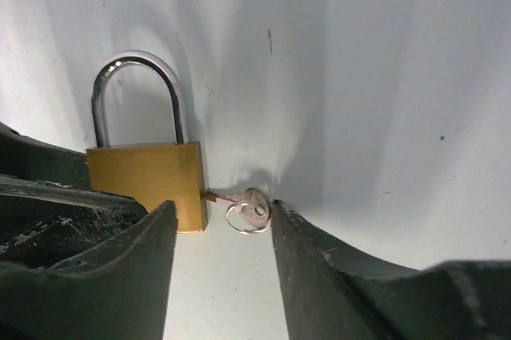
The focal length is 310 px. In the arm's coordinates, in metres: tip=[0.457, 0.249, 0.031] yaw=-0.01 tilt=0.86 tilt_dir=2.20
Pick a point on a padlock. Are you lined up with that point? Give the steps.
Padlock: at (150, 173)
Spot straight below the gripper: (240, 198)
Error right in the picture ≈ -0.046 m
Error up in the picture ≈ 0.011 m
Picture right, in the arm's axes = (cos(yaw), sin(yaw)) = (cos(-0.01), sin(-0.01)) = (1.000, -0.010)
Picture up, in the arm's axes = (-sin(yaw), cos(yaw)) = (0.010, 1.000)
Move = error right * picture right + error up * picture up = -0.046 * (1.000, -0.010) + 0.011 * (0.010, 1.000) = (-0.046, 0.011) m
Target = tip + move = (0.457, 0.249) + (-0.046, 0.011) = (0.411, 0.260) m
Length of the move = sqrt((-0.046)^2 + 0.011^2) = 0.047 m
Lined up (within 0.02 m)? 0.047 >= 0.02, so no
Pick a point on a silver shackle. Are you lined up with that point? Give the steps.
Silver shackle: at (129, 58)
Spot straight below the gripper: (240, 198)
Error right in the picture ≈ -0.075 m
Error up in the picture ≈ 0.075 m
Picture right, in the arm's axes = (cos(yaw), sin(yaw)) = (cos(-0.01), sin(-0.01)) = (1.000, -0.010)
Picture up, in the arm's axes = (-sin(yaw), cos(yaw)) = (0.010, 1.000)
Move = error right * picture right + error up * picture up = -0.075 * (1.000, -0.010) + 0.075 * (0.010, 1.000) = (-0.074, 0.076) m
Target = tip + move = (0.457, 0.249) + (-0.074, 0.076) = (0.383, 0.325) m
Length of the move = sqrt((-0.074)^2 + 0.076^2) = 0.106 m
Lined up (within 0.02 m)? 0.106 >= 0.02, so no
